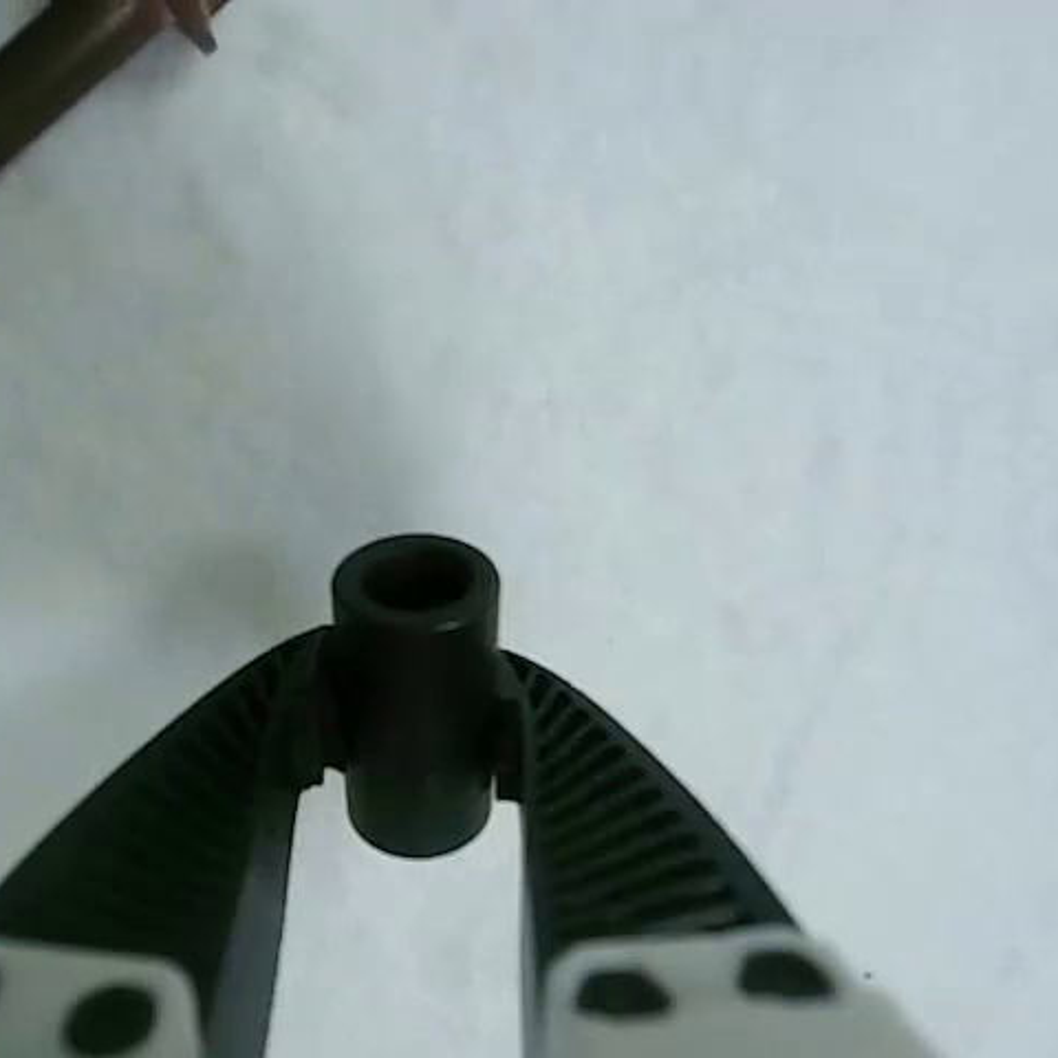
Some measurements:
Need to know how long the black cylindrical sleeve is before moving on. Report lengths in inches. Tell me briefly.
Best guess, 1.7 inches.
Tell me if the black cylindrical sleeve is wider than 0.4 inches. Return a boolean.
True
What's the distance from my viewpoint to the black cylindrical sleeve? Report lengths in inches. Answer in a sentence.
It's roughly 4.5 inches from the lens.
